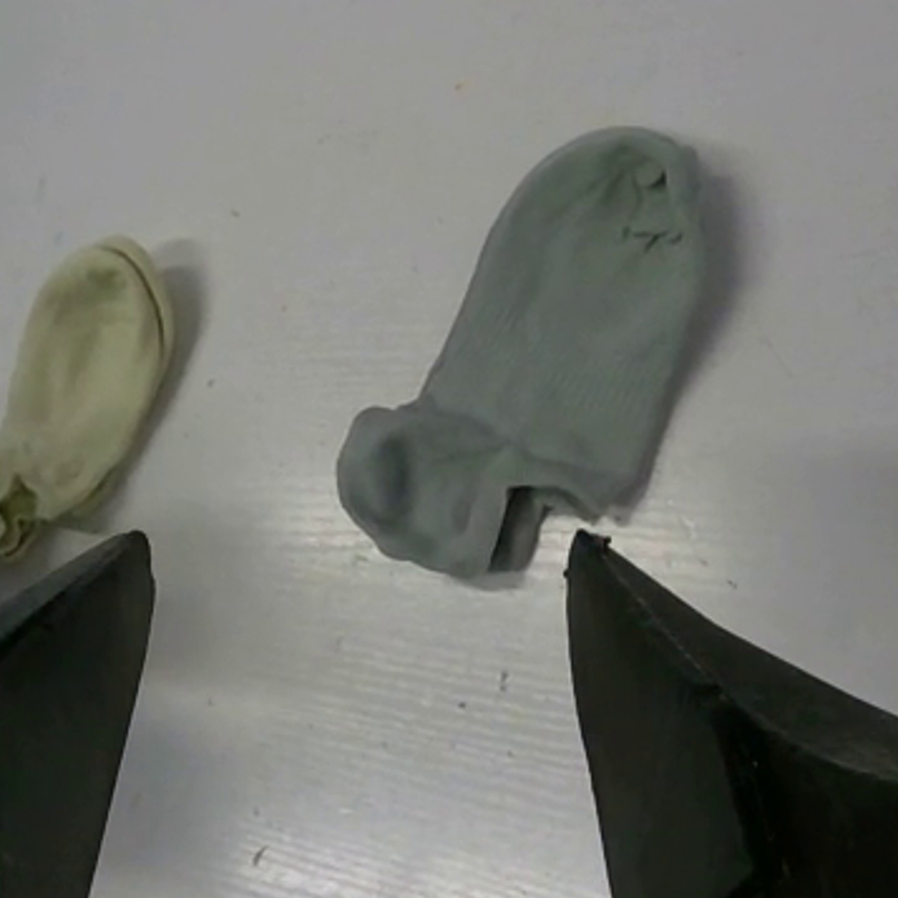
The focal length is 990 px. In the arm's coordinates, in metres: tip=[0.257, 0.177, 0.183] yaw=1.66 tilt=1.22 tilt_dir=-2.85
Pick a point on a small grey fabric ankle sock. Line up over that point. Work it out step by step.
Small grey fabric ankle sock: pixel (559, 360)
Where the gripper would land: (661, 651)
Gap right in the picture: about -0.023 m
Gap up in the picture: about 0.093 m
Picture right, in the arm's axes = (cos(yaw), sin(yaw)) = (cos(1.66), sin(1.66)) = (-0.089, 0.996)
Picture up, in the arm's axes = (-sin(yaw), cos(yaw)) = (-0.996, -0.089)
Move = gap right * picture right + gap up * picture up = -0.023 * (-0.089, 0.996) + 0.093 * (-0.996, -0.089) = (-0.091, -0.031) m
Goal = tip + move = (0.257, 0.177) + (-0.091, -0.031) = (0.166, 0.146) m
Distance to move = sqrt((-0.091)^2 + (-0.031)^2) = 0.096 m
Lined up before the move (within 0.02 m)? 0.096 >= 0.02, so no
